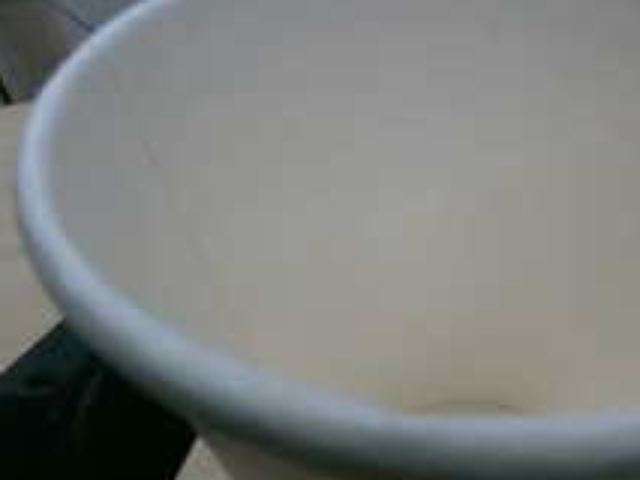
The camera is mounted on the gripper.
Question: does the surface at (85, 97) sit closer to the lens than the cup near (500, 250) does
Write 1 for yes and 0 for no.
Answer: 1

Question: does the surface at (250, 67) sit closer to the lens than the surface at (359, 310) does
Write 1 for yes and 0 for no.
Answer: 1

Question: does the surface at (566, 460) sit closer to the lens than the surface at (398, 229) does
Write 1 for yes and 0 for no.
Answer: 1

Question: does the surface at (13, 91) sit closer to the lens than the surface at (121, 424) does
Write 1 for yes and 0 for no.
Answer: 0

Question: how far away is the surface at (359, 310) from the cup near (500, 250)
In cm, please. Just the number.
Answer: 3.0

